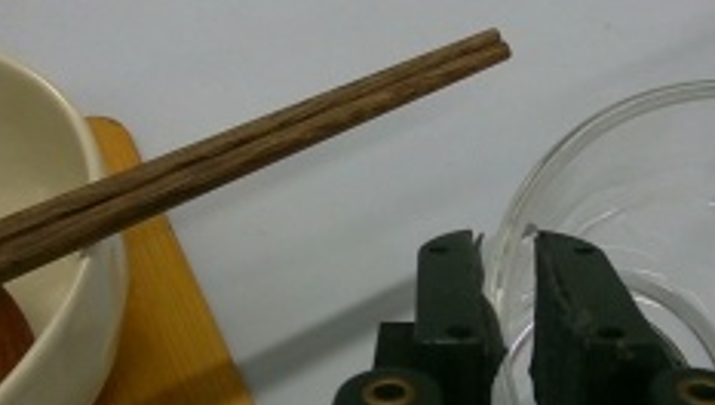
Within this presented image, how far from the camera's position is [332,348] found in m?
0.20

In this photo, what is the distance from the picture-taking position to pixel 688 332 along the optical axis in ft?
0.55

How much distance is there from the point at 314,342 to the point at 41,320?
0.249 ft

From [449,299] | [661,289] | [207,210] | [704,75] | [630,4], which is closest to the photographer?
[449,299]

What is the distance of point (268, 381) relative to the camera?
7.67 inches

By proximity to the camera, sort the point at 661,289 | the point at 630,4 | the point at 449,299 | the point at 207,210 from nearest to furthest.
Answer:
the point at 449,299, the point at 661,289, the point at 207,210, the point at 630,4

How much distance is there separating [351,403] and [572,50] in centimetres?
22.8

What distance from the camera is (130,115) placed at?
259 mm

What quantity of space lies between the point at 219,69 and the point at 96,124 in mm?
49

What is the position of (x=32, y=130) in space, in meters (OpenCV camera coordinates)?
(-0.082, -0.018, 0.185)

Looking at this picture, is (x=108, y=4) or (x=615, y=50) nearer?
(x=615, y=50)

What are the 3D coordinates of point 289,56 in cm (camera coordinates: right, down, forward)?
(-2.5, -5.7, 27.1)

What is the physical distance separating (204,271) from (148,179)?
0.08 m

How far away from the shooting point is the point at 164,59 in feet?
0.90

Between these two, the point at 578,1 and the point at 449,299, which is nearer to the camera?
the point at 449,299

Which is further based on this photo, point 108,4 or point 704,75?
point 108,4

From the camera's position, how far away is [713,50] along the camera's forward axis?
10.25 inches

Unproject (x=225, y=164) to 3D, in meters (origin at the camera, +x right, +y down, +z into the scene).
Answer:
(-0.027, -0.008, 0.144)

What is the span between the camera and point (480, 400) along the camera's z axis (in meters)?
0.08

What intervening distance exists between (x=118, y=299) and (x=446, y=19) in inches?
7.01

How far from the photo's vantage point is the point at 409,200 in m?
0.23

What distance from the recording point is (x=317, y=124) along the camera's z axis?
149 millimetres

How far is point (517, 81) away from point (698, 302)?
11.8 centimetres
